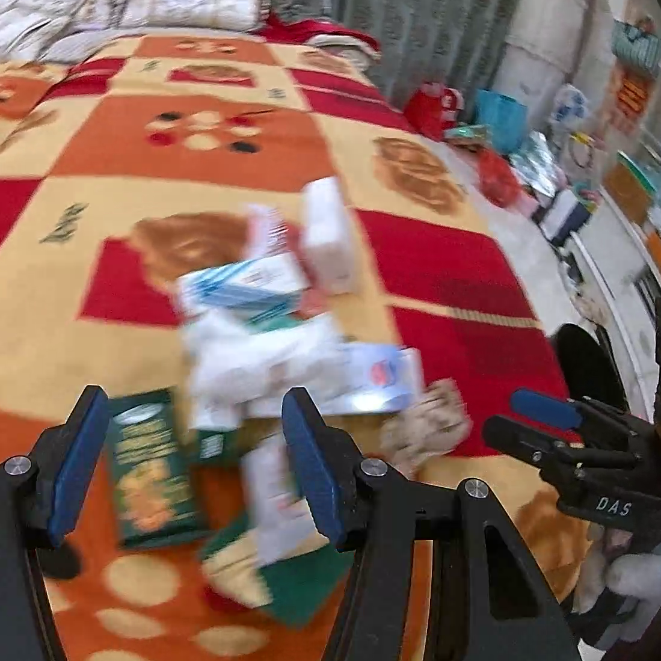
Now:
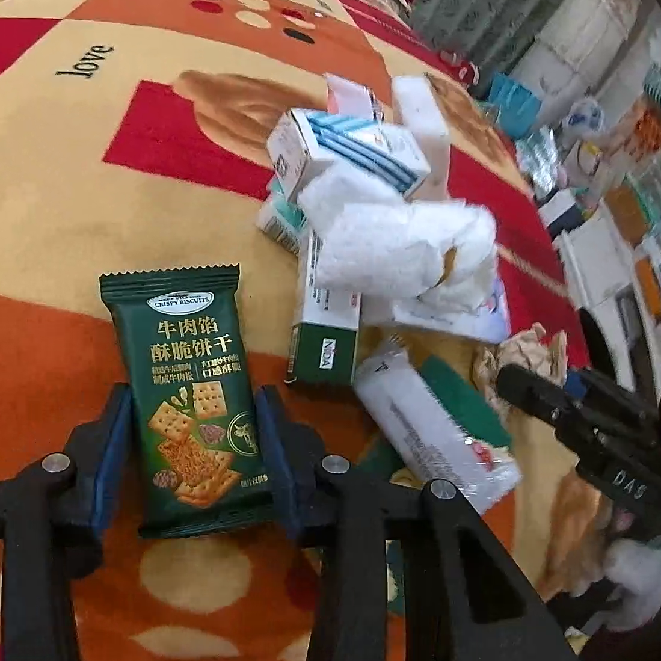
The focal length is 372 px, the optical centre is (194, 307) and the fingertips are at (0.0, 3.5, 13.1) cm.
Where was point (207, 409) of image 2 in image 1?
[153, 475]
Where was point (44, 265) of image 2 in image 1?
[46, 392]
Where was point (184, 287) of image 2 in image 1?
[136, 405]
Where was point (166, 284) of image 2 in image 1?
[124, 405]
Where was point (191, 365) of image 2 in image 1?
[143, 451]
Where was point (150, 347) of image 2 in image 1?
[116, 444]
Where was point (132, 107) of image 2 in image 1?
[97, 267]
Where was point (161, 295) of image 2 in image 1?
[122, 412]
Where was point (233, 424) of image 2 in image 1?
[171, 483]
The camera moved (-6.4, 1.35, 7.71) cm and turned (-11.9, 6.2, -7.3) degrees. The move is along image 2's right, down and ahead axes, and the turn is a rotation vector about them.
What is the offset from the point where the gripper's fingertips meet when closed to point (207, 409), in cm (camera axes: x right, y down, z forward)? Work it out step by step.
In image 1: (153, 475)
Lens distortion: too large to triangulate
Depth ≈ 11.5 cm
Right of the camera = (x - centre x) * depth / focal length = (207 - 194) * 11.5 / 372 = 0.4 cm
Down from the camera = (y - centre y) * depth / focal length = (409 - 307) * 11.5 / 372 = 3.2 cm
From the fingertips = (right, down, depth) - fingertips = (0.4, 3.2, 11.5) - (0.0, 3.5, 13.1) = (0.4, -0.3, -1.6) cm
Would the fingertips close on that exact spot? yes
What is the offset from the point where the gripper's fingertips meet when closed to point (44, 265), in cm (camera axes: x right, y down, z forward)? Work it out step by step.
In image 1: (46, 392)
Lens distortion: too large to triangulate
Depth ≈ 14.3 cm
Right of the camera ≈ -6.2 cm
Down from the camera ≈ -1.7 cm
From the fingertips = (right, down, depth) - fingertips = (-6.2, -1.7, 14.3) - (0.0, 3.5, 13.1) = (-6.2, -5.2, 1.2) cm
Would the fingertips close on that exact spot? no
